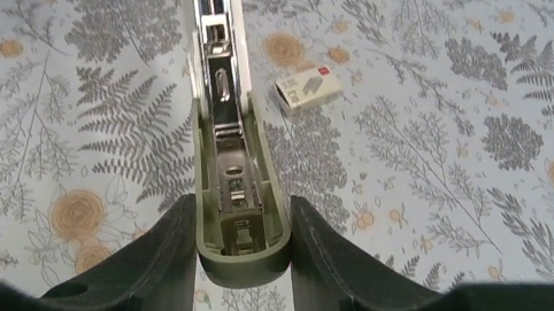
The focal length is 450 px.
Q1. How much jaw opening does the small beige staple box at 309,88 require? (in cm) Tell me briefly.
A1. It measures about 3.3 cm.

